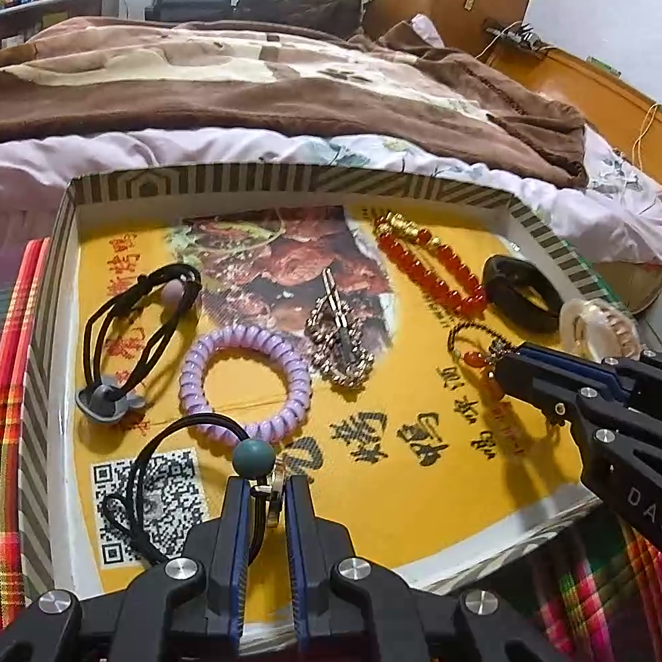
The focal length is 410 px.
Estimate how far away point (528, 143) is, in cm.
76.4
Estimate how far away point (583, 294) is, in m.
0.23
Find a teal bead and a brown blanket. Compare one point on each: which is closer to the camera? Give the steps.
Teal bead: pixel (254, 457), depth: about 12.3 cm
Brown blanket: pixel (86, 75), depth: about 52.8 cm
Depths: 12.3 < 52.8
Closer: teal bead
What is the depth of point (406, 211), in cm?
26.8
